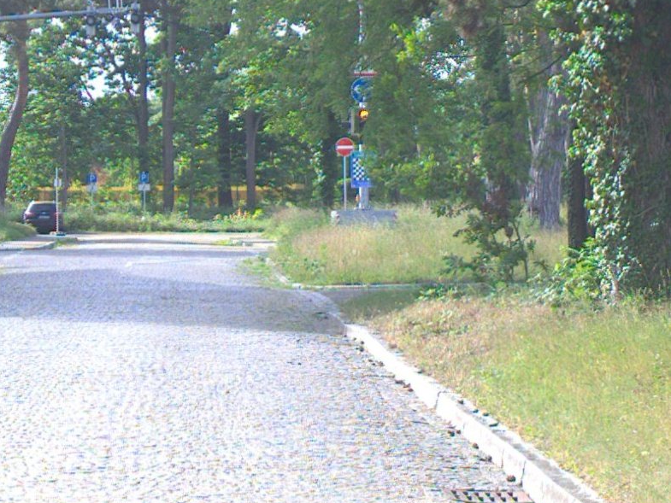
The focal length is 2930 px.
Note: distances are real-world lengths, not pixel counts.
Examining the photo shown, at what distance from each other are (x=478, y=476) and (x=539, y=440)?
43.2 inches

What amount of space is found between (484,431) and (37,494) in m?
5.71

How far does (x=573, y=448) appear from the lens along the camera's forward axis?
1726cm

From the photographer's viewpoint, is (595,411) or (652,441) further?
(595,411)

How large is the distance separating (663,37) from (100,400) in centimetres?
766

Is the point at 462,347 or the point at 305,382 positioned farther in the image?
the point at 462,347

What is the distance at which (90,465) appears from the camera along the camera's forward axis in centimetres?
1678

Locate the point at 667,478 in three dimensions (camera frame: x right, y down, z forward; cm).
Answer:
(162, 111, 1452)

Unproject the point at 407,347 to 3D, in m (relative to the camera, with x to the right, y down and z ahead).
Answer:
(0.71, 0.94, 29.02)

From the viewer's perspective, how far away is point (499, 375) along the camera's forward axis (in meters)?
22.7

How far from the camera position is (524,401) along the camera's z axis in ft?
66.2

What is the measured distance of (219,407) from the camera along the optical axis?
2160cm

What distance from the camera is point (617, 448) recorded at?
640 inches

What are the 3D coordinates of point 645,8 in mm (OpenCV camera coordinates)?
(2835, -2218, 27028)

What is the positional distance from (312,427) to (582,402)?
2.11m

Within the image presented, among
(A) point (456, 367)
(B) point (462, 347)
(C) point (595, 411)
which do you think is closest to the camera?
(C) point (595, 411)

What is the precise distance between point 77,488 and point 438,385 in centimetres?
918

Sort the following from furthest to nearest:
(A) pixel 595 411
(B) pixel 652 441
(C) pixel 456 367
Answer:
(C) pixel 456 367 > (A) pixel 595 411 > (B) pixel 652 441

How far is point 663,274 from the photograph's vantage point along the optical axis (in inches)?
1064

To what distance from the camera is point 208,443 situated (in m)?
18.4

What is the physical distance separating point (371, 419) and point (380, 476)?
13.8ft

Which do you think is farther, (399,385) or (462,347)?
(462,347)

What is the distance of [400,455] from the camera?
18068 millimetres
